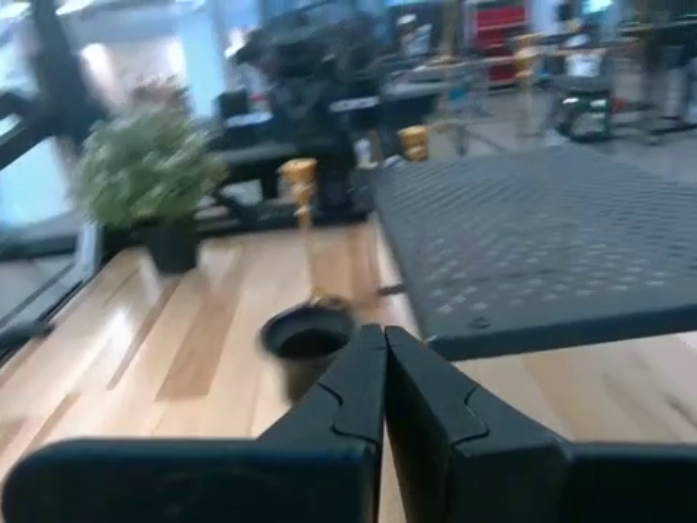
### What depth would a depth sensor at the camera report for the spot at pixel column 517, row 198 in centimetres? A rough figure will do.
35 centimetres

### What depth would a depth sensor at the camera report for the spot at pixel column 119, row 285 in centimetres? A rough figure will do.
63 centimetres

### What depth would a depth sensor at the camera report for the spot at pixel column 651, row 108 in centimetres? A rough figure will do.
388 centimetres

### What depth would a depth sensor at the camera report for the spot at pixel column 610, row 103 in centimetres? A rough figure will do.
348 centimetres

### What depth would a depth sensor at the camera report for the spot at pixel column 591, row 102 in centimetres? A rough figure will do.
350 centimetres

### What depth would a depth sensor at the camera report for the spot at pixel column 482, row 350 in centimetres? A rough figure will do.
20 centimetres

